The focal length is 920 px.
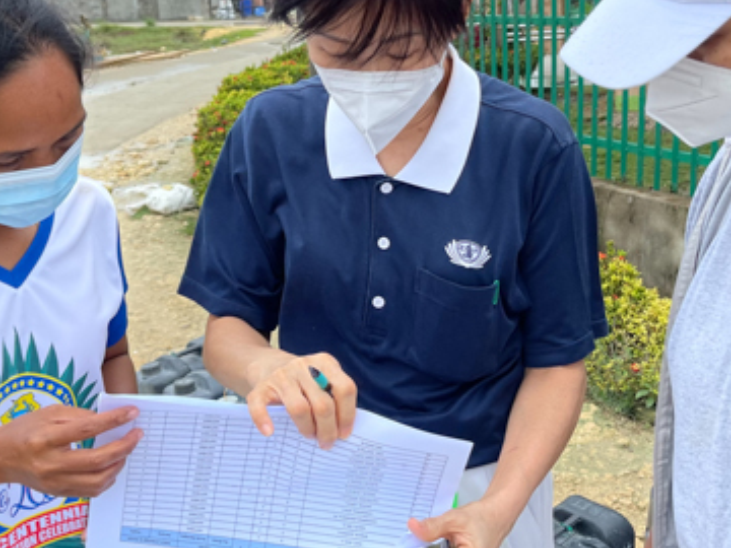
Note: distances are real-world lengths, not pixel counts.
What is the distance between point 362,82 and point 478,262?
12.9 inches

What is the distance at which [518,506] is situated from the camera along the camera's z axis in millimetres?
1370

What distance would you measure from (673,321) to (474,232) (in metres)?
0.32

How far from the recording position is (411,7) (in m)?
1.31

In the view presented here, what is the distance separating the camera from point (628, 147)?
4521mm

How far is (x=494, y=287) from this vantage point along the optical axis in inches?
56.0

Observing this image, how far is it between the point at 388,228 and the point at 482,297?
180 millimetres

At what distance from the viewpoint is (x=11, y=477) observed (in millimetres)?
1209

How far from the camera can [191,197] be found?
24.8 ft

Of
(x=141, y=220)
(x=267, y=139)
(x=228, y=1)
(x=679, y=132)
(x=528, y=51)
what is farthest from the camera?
(x=228, y=1)

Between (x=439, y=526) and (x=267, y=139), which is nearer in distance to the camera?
(x=439, y=526)

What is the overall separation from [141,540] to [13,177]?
55 centimetres

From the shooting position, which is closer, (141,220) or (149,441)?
(149,441)

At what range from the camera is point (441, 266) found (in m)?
1.42

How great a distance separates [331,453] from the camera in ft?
4.15

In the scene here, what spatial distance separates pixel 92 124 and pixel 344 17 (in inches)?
461

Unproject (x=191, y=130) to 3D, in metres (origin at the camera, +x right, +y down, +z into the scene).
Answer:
(-2.08, -1.72, 11.02)

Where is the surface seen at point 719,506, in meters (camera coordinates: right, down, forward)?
(0.47, 0.31, 1.21)

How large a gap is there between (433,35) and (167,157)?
28.4ft

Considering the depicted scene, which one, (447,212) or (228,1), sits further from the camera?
(228,1)

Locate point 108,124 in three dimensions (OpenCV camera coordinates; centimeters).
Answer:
(-341, -198, 1222)

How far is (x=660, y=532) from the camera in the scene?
1.50 m

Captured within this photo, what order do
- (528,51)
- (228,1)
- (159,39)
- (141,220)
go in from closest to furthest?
(528,51) < (141,220) < (159,39) < (228,1)
